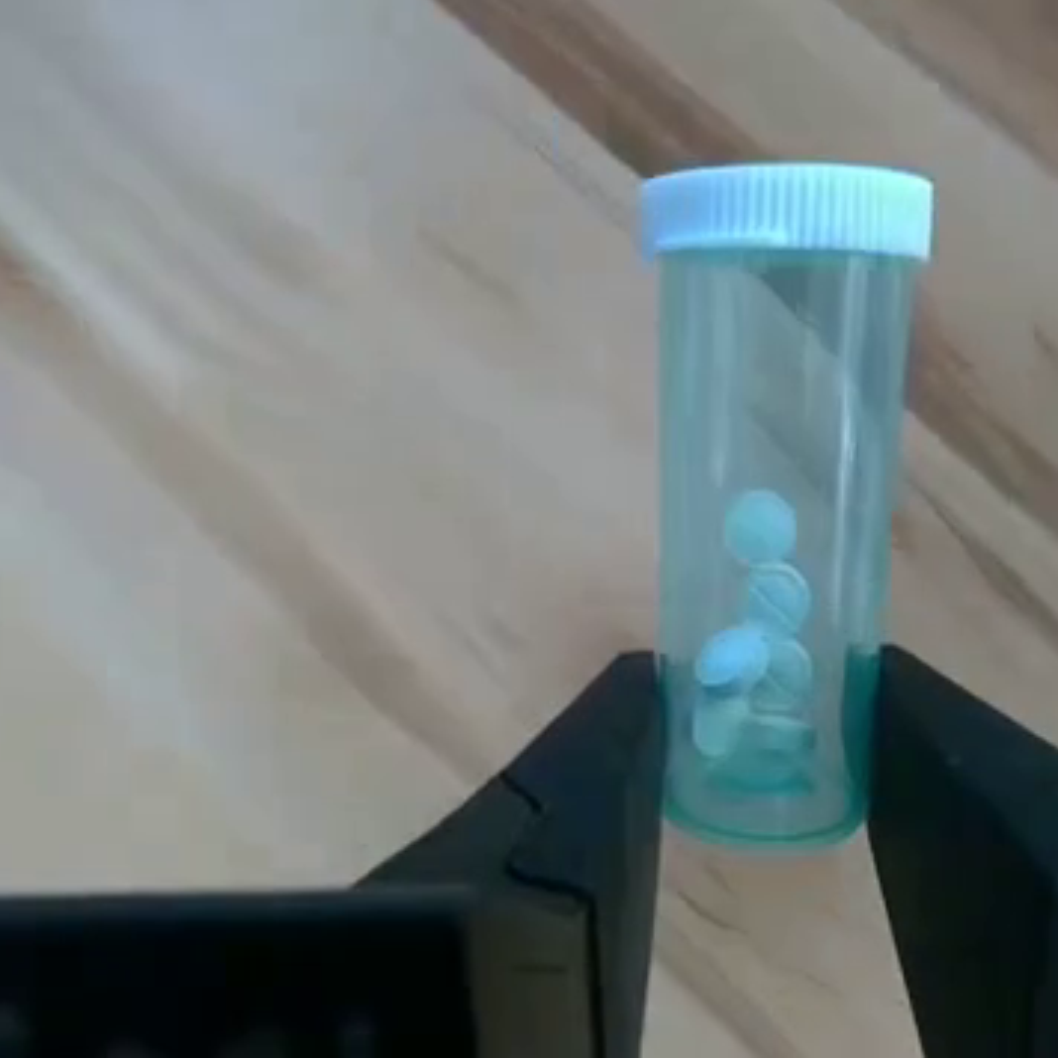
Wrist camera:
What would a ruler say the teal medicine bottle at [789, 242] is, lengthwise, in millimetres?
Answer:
65
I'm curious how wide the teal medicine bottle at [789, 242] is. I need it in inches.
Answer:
1.0
